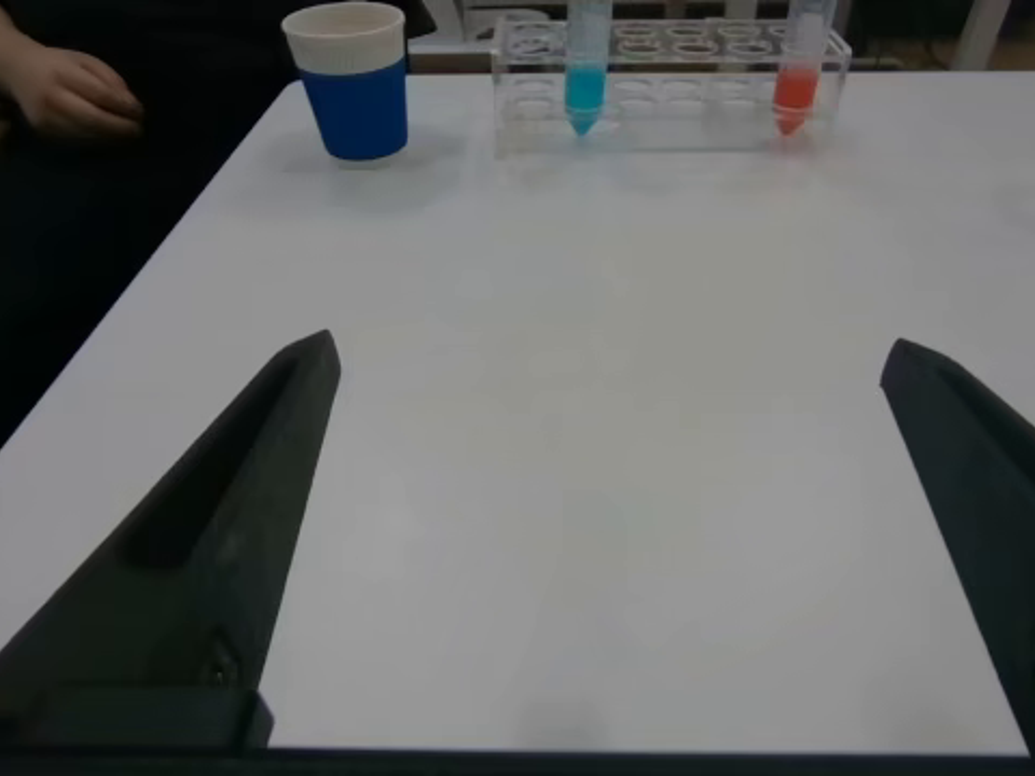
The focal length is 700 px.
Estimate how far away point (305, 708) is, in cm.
22.5
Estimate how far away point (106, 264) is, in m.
0.68
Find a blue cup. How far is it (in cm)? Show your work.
Position in the image: (343, 35)
Edge pixels: (304, 83), (403, 80)
Apparent size = sqrt((403 - 304)^2 + (83 - 80)^2) = 99 px
Real size: about 6.3 cm
Distance = focal length * real size / apparent size = 700 * 6.3 / 99 = 44.5 cm
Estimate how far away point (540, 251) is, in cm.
41.4
